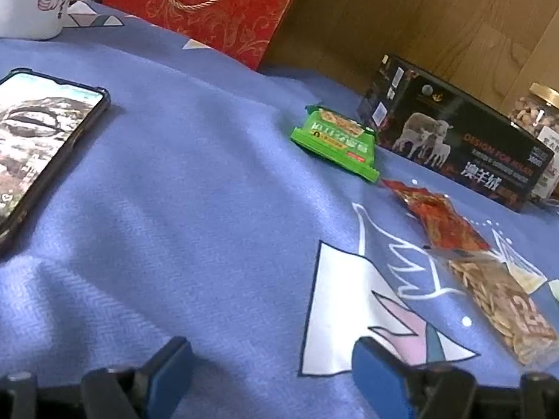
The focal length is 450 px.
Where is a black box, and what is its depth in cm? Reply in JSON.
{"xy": [426, 120], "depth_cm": 41.6}
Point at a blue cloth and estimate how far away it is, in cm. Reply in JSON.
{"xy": [185, 218], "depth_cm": 21.8}
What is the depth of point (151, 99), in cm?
30.6
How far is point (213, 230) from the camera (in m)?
0.220
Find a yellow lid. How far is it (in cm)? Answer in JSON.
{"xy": [544, 93], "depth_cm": 49.9}
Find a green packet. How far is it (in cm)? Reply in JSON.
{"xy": [329, 133], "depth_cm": 34.2}
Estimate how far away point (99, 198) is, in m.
0.201
